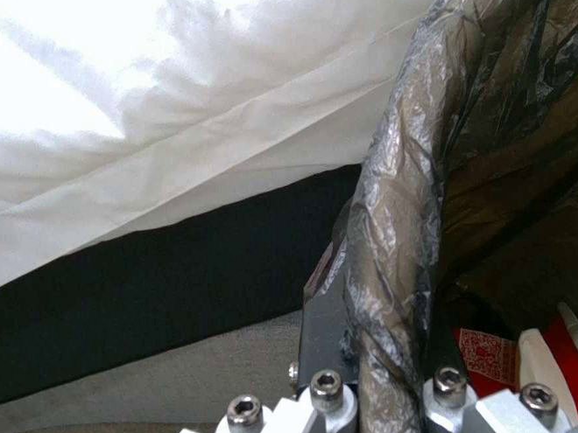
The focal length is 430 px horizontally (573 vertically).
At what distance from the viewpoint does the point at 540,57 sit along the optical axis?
13.4cm

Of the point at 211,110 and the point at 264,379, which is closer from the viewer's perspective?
the point at 211,110

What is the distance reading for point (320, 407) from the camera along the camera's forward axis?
0.095m

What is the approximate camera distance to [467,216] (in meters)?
0.193

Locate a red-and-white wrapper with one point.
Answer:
(544, 366)

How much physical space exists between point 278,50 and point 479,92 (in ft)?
0.481

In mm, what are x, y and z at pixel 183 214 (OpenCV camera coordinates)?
(-83, -1, 351)

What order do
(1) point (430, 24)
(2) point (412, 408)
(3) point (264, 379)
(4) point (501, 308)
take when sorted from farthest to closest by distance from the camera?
(3) point (264, 379) → (4) point (501, 308) → (1) point (430, 24) → (2) point (412, 408)

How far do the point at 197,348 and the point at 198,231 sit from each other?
0.165m

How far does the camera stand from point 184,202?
1.104ft

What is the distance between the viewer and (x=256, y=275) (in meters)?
0.426

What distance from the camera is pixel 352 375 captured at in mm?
102

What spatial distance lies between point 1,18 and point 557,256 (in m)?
0.314

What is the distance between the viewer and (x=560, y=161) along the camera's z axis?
0.181m

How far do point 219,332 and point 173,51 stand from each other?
0.271 meters

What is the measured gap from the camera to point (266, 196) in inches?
14.81

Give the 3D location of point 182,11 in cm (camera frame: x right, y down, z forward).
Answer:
(-5.7, -8.3, 24.5)
